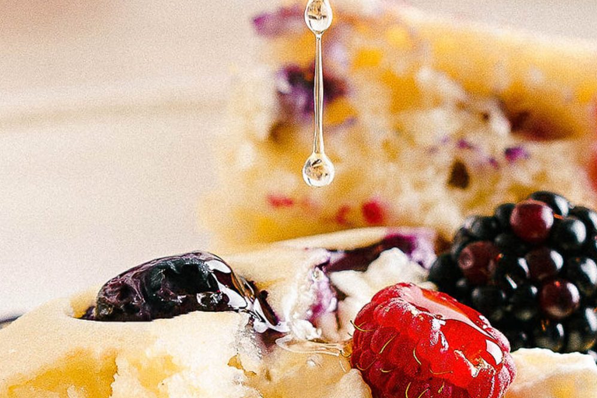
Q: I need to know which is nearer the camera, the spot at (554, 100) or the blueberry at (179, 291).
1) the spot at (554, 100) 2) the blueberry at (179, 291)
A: 2) the blueberry at (179, 291)
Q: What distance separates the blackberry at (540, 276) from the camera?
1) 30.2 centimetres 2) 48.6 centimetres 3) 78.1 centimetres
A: 1) 30.2 centimetres
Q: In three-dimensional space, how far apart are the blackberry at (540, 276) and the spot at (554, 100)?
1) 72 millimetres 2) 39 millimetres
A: 2) 39 millimetres
